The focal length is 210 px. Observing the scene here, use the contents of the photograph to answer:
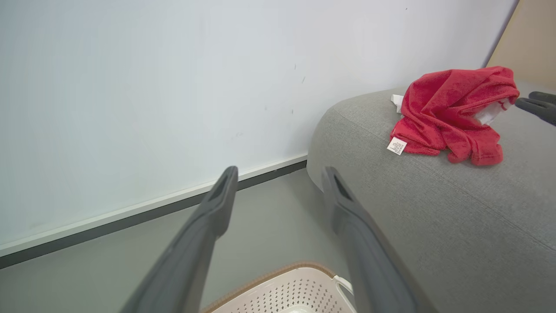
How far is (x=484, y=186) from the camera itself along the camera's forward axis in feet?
1.034

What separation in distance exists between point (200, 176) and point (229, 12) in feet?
1.359

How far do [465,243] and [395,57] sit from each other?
0.665 m

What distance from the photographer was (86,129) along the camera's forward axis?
40.3cm

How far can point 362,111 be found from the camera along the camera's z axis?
1.581 ft

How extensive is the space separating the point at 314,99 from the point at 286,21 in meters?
0.238

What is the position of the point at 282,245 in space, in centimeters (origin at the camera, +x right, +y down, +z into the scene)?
(0.8, 21.5, 57.3)

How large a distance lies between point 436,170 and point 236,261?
1.576 feet

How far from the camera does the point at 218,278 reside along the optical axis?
49.6 centimetres

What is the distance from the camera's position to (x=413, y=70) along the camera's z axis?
0.818 metres

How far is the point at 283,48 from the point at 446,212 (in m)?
0.490

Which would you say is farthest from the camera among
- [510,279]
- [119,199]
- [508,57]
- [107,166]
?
[508,57]

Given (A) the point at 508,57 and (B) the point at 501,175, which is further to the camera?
(A) the point at 508,57

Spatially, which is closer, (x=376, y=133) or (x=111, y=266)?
(x=376, y=133)

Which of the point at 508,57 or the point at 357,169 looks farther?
the point at 508,57

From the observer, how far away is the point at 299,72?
0.577 metres

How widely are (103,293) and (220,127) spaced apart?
46.9 centimetres

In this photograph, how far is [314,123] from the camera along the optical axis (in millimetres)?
712

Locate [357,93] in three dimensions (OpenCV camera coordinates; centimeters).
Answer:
(27.4, -26.2, 73.6)

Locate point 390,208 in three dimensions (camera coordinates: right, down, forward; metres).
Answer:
(0.215, 0.080, 0.407)

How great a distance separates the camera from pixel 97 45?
1.132 feet

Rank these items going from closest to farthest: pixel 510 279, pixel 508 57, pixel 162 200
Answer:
pixel 510 279 → pixel 162 200 → pixel 508 57

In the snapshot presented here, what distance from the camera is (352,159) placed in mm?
466
